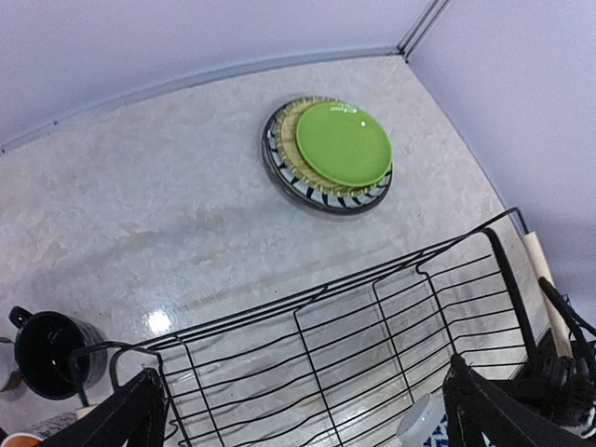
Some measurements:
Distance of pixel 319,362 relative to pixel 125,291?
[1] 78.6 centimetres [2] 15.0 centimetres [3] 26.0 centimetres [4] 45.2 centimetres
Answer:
[3]
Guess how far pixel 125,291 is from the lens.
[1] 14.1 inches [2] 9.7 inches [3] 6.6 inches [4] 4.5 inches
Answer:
[1]
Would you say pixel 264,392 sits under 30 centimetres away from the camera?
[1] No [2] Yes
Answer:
[1]
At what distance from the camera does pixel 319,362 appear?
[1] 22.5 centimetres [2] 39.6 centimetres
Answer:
[2]
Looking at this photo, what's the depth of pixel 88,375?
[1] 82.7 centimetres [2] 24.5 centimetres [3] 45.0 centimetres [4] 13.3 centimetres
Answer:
[2]
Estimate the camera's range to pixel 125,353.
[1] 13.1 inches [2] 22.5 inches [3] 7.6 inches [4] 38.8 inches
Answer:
[1]
